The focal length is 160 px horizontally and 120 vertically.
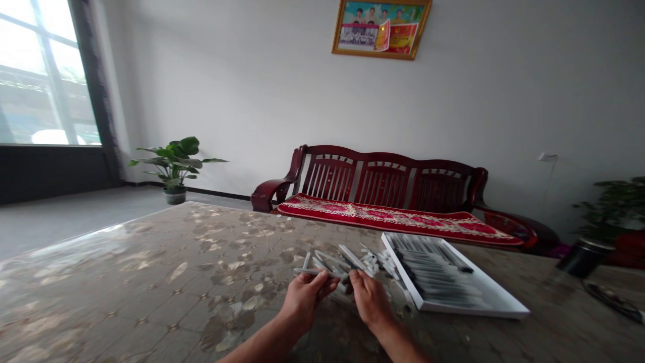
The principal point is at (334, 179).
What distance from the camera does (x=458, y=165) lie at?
1.474 meters

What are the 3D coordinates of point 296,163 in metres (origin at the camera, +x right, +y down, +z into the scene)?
(-0.353, -0.196, 1.457)

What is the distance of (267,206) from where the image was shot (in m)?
1.003

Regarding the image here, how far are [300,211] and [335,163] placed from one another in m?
0.703

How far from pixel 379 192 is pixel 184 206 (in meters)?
1.340

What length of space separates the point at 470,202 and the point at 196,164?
2477 millimetres

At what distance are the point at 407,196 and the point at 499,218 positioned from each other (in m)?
0.641

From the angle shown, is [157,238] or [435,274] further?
[157,238]

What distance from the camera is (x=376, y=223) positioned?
0.985 m

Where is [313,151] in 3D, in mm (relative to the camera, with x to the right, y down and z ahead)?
(-194, -336, 1464)

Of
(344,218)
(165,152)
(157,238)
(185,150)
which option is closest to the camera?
(157,238)

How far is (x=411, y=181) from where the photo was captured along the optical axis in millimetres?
1472

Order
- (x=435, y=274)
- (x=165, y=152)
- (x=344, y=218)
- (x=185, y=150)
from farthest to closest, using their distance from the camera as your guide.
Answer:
(x=185, y=150) > (x=165, y=152) > (x=344, y=218) > (x=435, y=274)

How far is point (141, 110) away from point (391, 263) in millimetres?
2666

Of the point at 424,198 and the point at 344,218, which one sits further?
the point at 424,198

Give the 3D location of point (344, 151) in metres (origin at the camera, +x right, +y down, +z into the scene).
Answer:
(0.090, -0.343, 1.470)

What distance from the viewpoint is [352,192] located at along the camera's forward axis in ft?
4.858

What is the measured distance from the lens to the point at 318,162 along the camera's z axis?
149.2 cm

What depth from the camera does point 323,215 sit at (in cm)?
100.8

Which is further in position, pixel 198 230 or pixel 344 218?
pixel 344 218

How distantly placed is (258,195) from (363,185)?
2.955ft

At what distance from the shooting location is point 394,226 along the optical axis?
0.993 m

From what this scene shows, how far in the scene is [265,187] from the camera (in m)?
0.983
